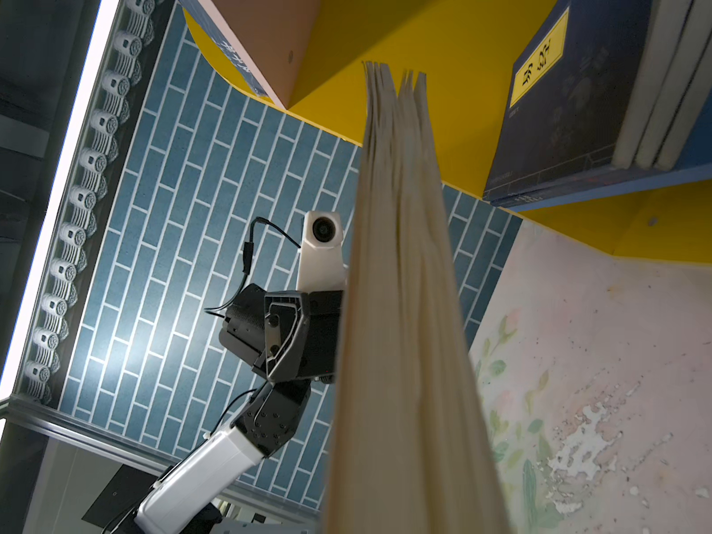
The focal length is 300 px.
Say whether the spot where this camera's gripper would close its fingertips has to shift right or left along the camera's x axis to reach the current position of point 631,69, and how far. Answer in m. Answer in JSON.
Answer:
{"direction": "right", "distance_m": 0.130}

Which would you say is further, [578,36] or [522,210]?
[522,210]

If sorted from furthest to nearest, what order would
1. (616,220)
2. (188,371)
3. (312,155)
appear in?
1. (188,371)
2. (312,155)
3. (616,220)

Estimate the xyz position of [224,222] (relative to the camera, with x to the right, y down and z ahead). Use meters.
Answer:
(-0.284, -0.088, 0.680)

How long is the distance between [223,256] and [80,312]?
34.4cm

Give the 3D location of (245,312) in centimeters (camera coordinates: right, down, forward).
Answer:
(-10.8, 4.3, 30.5)

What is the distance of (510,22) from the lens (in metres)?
0.31

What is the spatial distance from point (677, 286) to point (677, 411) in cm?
10.4

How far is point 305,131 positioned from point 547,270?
1.736 ft

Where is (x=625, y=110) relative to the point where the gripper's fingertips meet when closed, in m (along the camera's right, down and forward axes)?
(0.125, -0.125, 0.048)

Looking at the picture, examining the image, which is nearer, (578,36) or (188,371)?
(578,36)

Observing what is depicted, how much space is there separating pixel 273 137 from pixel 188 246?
0.948 ft

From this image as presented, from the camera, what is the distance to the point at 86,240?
2.292 ft

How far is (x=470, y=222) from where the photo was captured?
2.139 ft

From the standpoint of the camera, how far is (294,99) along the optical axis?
0.33 m

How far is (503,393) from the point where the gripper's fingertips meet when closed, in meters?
0.43

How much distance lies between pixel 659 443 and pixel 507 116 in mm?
298

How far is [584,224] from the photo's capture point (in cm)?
32.2

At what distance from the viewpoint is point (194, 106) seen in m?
0.67

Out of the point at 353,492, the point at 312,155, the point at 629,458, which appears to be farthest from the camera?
the point at 312,155

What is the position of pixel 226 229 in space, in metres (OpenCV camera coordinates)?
(-0.279, -0.073, 0.680)

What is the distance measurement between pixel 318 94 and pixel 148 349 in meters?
0.67

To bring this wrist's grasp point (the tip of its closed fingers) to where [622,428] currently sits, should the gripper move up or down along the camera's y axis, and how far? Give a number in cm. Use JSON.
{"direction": "down", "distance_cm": 8.1}

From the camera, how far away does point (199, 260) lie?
0.69 metres

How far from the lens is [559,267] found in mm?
424

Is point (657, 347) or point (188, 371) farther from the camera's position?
point (188, 371)

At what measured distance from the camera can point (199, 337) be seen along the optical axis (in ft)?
2.29
